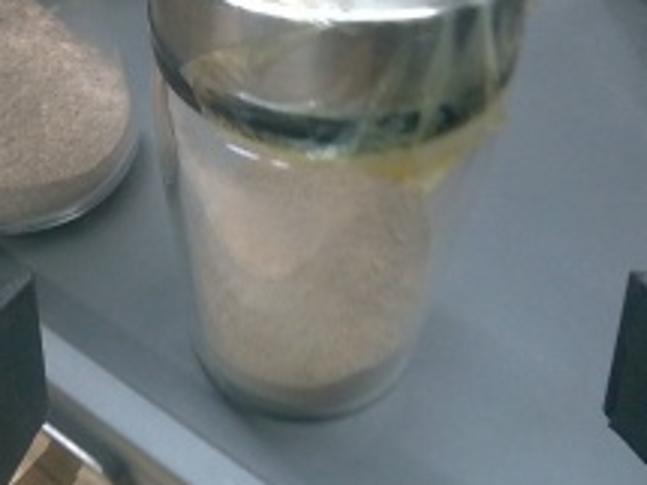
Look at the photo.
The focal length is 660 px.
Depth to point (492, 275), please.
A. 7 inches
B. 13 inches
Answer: A
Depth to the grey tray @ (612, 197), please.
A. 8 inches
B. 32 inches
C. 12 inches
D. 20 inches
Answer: A
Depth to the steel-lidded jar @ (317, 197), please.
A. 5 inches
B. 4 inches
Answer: B
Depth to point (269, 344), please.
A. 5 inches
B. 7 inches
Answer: A
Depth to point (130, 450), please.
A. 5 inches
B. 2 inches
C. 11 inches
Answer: A
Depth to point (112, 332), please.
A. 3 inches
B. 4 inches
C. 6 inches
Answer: C
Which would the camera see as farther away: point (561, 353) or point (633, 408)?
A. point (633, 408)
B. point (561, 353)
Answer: B
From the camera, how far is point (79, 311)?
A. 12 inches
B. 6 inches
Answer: B
